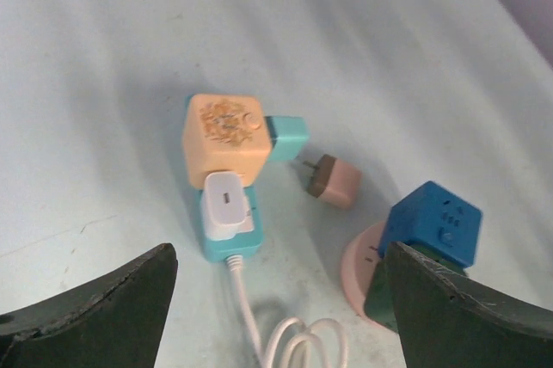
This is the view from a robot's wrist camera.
Input: To place the blue cube socket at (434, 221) at the teal block at (287, 129), which direction across the image would it travel, left or right? Format: JSON
Output: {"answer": "left"}
Input: On screen, is the white plug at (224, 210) positioned down or up compared with the teal block at (287, 129)? Format: JSON
Output: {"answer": "down"}
Input: Which way, left or right, should the white plug be dragged across the image to reach the blue cube socket? Format: JSON
Output: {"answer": "right"}
Input: For the blue cube socket to reach the teal block at (287, 129), which vertical direction in the image does it need to move? Format: JSON
Output: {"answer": "up"}
